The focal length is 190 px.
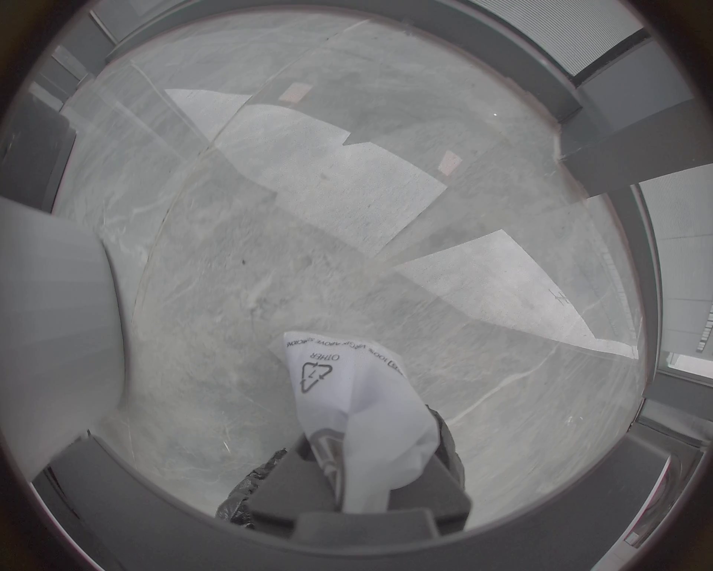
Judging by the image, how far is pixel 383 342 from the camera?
111 millimetres
